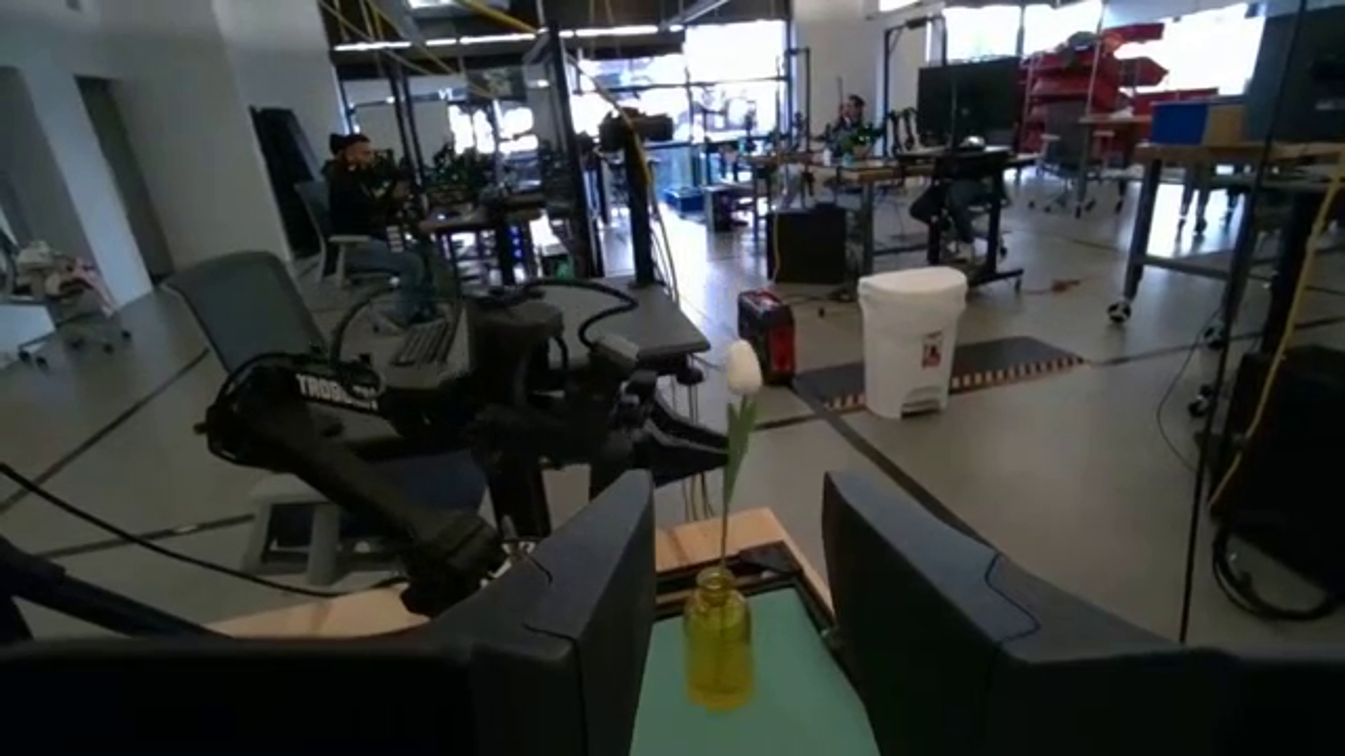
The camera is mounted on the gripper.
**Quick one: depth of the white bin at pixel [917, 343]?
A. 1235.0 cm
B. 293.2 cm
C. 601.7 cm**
B

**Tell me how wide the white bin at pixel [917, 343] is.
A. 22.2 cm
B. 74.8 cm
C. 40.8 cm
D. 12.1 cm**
C

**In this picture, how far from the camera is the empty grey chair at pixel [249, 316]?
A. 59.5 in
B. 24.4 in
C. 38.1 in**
A

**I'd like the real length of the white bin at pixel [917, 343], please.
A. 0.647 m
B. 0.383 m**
A

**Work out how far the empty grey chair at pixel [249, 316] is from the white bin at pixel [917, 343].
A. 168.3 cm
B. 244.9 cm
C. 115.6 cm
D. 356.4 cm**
B

